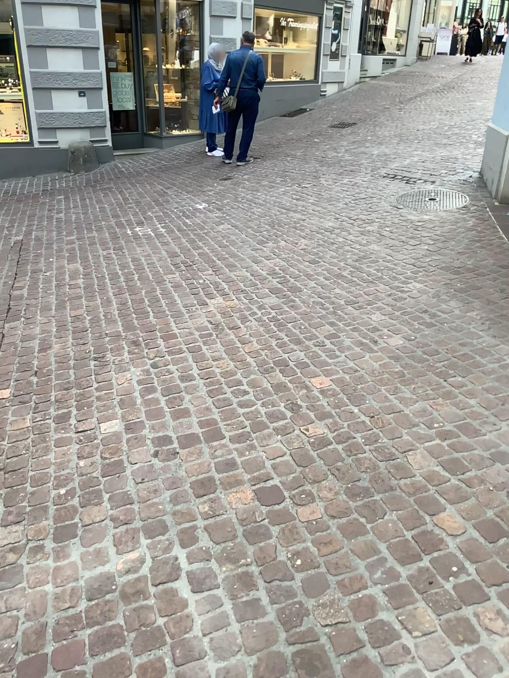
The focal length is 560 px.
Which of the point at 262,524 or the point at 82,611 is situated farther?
the point at 262,524

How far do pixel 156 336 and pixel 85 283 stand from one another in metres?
1.26

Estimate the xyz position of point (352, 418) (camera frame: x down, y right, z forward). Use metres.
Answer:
(0.39, 0.44, 2.52)

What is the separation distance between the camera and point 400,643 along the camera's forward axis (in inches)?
60.9

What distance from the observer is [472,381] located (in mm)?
2760

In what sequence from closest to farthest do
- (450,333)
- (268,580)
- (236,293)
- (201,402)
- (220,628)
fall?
1. (220,628)
2. (268,580)
3. (201,402)
4. (450,333)
5. (236,293)

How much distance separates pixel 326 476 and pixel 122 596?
2.80ft

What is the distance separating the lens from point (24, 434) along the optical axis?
2.58 m

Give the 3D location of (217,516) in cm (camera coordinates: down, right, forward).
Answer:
(67, -13, 203)

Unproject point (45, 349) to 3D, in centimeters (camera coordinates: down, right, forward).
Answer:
(11, -125, 337)

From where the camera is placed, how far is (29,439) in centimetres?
253

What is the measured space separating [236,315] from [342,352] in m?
0.82

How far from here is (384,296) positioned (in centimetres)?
375

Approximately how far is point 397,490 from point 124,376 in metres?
1.56

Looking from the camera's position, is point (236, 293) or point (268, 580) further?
point (236, 293)

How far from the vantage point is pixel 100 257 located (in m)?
4.92

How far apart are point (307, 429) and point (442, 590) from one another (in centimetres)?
92

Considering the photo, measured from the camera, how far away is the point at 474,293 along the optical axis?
12.2 feet

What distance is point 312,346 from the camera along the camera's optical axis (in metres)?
3.16

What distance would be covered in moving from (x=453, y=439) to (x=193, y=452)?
42.8 inches

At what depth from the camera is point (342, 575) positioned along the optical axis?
176 centimetres

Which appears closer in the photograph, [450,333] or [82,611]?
[82,611]

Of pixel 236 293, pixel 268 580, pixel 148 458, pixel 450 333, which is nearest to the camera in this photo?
pixel 268 580
